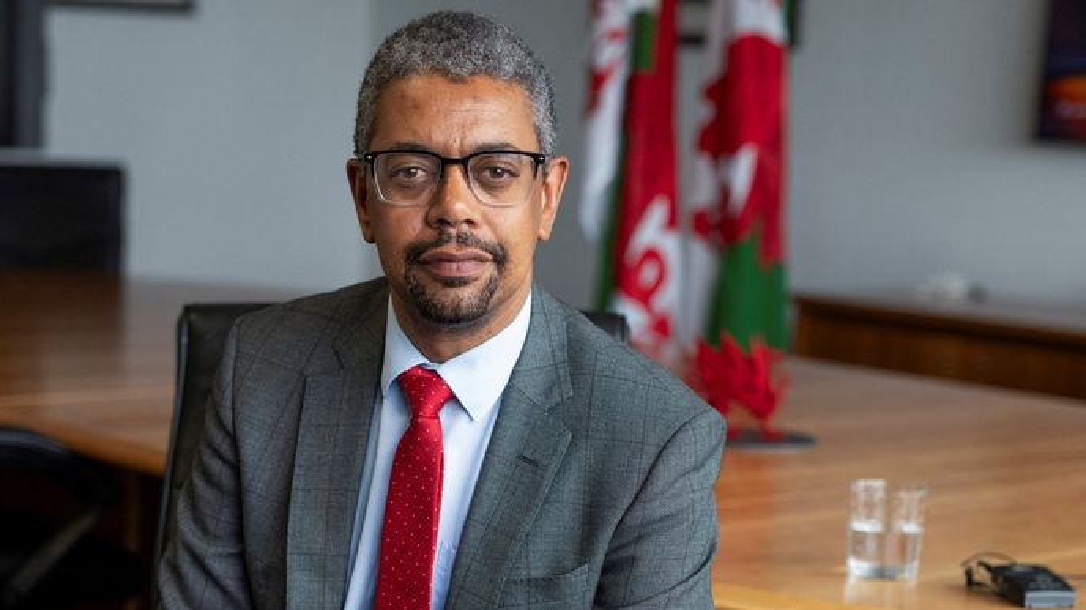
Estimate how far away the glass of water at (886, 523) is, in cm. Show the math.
Opposite edges: (885, 479), (885, 579)
True span ≈ 11.4 cm
Span in the image = 579 − 479 = 100 px
Focal length ≈ 1820 px
Depth = focal length × true span ÷ span in the image = 1820 × 11.4 ÷ 100 = 207.5 cm
